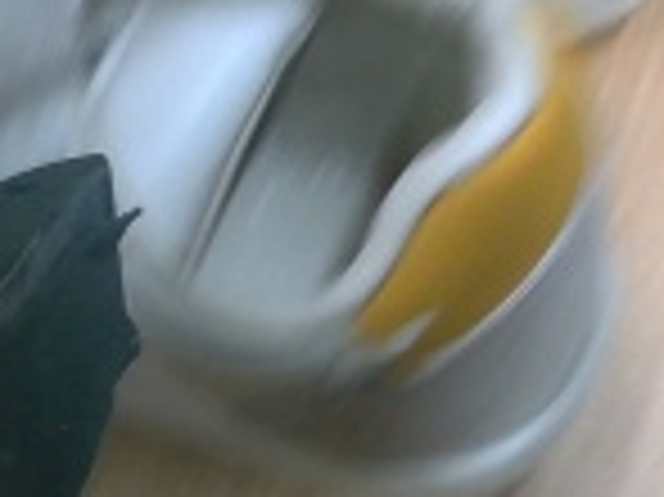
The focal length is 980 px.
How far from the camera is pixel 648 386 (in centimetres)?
16.1

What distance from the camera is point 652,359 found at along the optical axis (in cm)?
16.3

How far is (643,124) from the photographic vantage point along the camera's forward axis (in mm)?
186

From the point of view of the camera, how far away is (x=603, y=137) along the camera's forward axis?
0.608ft

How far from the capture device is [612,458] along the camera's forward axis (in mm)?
156

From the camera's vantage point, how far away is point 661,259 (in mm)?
172

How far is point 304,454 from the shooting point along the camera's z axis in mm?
153

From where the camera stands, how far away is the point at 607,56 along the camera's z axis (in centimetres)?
19.4
